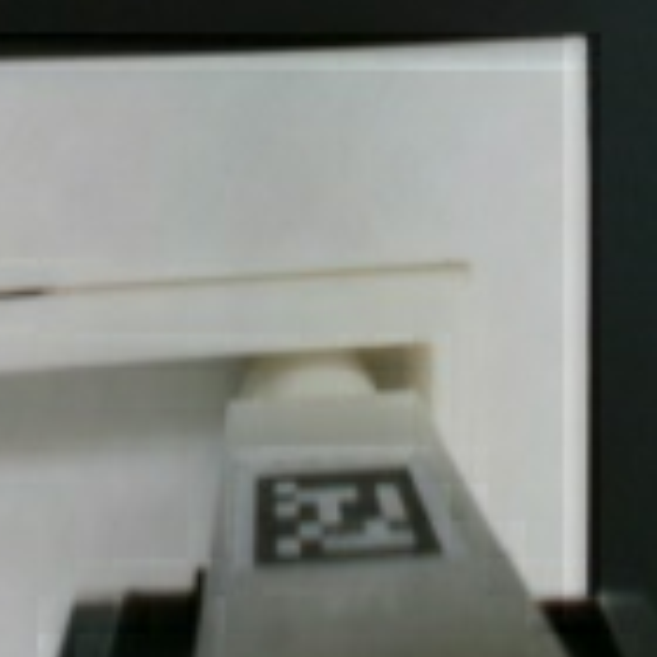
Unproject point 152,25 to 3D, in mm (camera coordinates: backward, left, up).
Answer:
(-141, 34, 33)

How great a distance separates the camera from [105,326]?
0.118m

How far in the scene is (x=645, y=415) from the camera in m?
0.161

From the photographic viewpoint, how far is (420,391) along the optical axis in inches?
4.97

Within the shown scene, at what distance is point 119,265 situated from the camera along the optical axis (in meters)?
0.117

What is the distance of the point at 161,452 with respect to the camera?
5.80 inches

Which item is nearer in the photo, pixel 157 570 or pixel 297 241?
pixel 297 241

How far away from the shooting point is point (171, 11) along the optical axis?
0.141m

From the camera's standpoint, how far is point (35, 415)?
5.67 inches

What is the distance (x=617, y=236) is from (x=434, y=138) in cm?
5.6

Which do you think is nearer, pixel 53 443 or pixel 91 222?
pixel 91 222

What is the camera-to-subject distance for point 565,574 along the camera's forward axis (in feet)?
0.430

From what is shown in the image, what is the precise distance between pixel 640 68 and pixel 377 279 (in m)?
0.069

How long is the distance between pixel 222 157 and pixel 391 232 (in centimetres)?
2.8

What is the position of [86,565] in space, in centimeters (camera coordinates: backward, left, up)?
(-14.8, 4.8, -2.6)

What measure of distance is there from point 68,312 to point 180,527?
42mm

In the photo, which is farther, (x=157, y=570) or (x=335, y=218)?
(x=157, y=570)

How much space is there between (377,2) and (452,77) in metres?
0.031

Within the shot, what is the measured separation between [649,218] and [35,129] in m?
0.121

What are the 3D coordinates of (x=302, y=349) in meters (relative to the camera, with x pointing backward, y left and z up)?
(-0.122, 0.004, -0.002)

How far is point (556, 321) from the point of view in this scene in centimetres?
12.7
